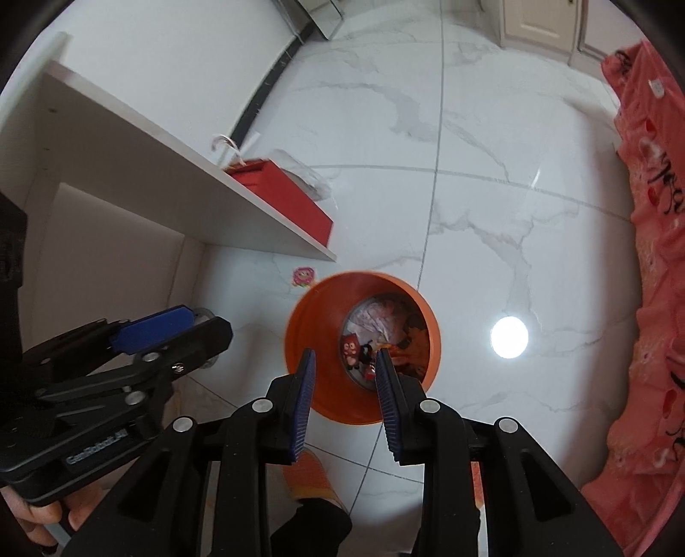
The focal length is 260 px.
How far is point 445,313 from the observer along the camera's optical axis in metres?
0.56

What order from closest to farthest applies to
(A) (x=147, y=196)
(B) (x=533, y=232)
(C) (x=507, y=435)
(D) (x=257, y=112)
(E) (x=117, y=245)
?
(C) (x=507, y=435) < (A) (x=147, y=196) < (B) (x=533, y=232) < (E) (x=117, y=245) < (D) (x=257, y=112)

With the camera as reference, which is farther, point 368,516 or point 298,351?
point 368,516

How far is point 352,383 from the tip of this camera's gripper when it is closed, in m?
0.47

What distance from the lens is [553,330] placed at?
457 mm

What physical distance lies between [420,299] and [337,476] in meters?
0.55

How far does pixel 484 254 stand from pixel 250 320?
660mm

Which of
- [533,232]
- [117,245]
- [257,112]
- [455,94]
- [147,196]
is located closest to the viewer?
[147,196]

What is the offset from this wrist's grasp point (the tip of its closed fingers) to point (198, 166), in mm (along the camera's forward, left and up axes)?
(134, 176, 188)

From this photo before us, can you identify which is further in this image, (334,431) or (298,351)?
(334,431)

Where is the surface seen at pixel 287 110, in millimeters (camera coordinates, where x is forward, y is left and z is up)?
(885, 221, 736)

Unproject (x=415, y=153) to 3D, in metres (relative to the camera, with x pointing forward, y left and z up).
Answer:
(0.654, -0.209, 0.386)

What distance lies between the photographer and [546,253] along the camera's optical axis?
48.9 cm

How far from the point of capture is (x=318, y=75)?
87.9 cm

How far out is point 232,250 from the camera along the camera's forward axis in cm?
82.7

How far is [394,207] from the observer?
650 mm

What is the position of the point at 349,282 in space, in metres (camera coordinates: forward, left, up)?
(0.426, -0.013, 0.013)

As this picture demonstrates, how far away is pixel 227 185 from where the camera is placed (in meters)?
0.31

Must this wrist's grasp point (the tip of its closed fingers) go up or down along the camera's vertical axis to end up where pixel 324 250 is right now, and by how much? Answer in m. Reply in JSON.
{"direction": "up", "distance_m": 0.129}

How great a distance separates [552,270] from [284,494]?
3.090 feet

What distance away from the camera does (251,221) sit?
46.6 centimetres

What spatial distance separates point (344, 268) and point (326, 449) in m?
0.48

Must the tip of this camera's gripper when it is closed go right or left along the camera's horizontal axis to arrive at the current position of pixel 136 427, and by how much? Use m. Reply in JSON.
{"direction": "left", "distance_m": 0.065}

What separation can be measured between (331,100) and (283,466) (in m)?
1.24

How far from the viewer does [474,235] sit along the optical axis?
565 mm

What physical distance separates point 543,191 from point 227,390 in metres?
1.09
